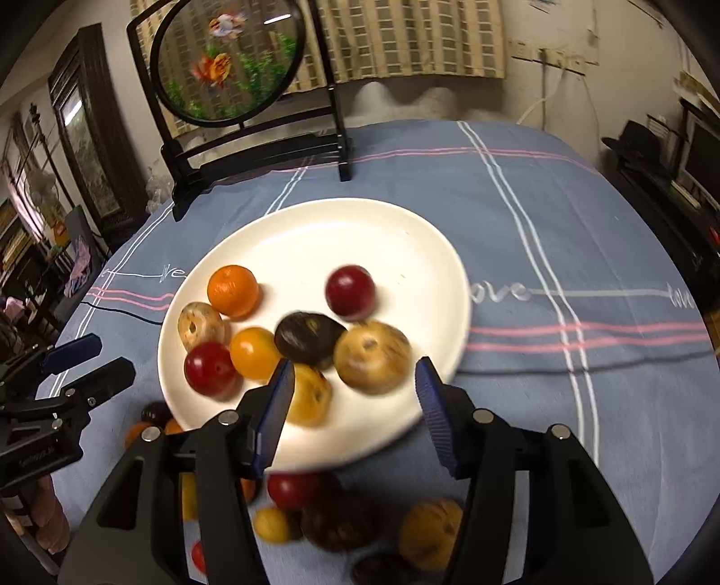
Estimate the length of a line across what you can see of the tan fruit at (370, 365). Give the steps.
Real span ~ 4.2 cm
Edges: (360, 391), (387, 324)
Apparent span = sqrt((387 - 360)**2 + (391 - 324)**2) = 72 px
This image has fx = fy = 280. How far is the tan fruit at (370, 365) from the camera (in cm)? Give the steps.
Distance = focal length * real span / apparent span = 280 * 4.2 / 72 = 16.3 cm
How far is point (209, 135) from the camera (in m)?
1.003
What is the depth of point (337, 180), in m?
0.397
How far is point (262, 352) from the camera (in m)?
0.166
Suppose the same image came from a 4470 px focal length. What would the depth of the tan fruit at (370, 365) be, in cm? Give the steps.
Distance = focal length * real span / apparent span = 4470 * 4.2 / 72 = 260.8 cm
